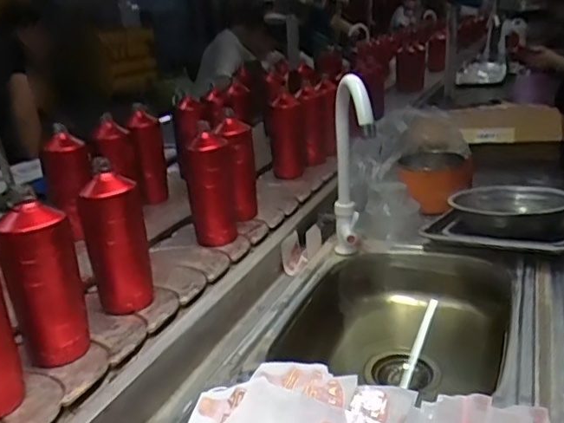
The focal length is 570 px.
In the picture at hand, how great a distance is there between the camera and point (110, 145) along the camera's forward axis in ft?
4.022

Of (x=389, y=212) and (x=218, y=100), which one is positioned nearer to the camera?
(x=389, y=212)

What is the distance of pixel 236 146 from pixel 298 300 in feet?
1.256

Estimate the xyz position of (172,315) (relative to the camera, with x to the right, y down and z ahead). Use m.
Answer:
(-0.157, 0.149, 0.833)

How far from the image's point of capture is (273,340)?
80.3 cm

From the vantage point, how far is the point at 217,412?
2.112 feet

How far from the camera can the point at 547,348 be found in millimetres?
709

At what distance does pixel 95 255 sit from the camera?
0.835 meters

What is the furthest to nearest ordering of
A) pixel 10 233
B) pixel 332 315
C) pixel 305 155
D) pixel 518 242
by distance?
1. pixel 305 155
2. pixel 332 315
3. pixel 518 242
4. pixel 10 233

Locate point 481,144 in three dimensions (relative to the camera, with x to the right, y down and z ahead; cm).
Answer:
(60.8, -20.5, 174.3)

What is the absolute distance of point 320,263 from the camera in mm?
1066

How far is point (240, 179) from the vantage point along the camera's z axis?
1.188 metres

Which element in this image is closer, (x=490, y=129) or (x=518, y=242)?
(x=518, y=242)

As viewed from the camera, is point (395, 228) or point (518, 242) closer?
point (518, 242)

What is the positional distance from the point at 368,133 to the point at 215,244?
396 millimetres

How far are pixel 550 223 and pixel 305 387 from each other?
1.970ft

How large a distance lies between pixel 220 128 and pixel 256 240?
25.8 centimetres

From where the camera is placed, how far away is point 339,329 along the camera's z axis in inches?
43.97

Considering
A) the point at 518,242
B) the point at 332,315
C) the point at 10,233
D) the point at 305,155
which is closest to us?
the point at 10,233

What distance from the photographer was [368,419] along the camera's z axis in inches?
23.36

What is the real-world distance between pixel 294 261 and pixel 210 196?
21.0 centimetres

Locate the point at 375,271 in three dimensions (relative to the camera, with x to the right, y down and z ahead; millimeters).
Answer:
(177, 114, 1084)

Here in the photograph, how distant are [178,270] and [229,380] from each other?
316 millimetres
